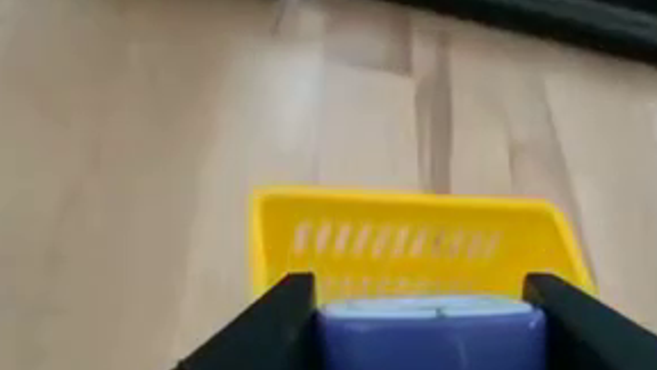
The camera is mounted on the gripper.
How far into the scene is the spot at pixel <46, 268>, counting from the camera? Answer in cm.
26 centimeters.
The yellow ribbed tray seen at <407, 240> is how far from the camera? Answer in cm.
Close to 25 centimeters.
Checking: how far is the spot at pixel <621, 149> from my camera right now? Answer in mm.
The spot at pixel <621, 149> sits about 376 millimeters away.
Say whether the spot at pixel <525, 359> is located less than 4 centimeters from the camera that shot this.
No
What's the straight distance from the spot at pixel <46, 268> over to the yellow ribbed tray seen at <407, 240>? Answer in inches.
Around 5 inches, point to point.
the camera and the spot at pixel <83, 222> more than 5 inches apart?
Yes
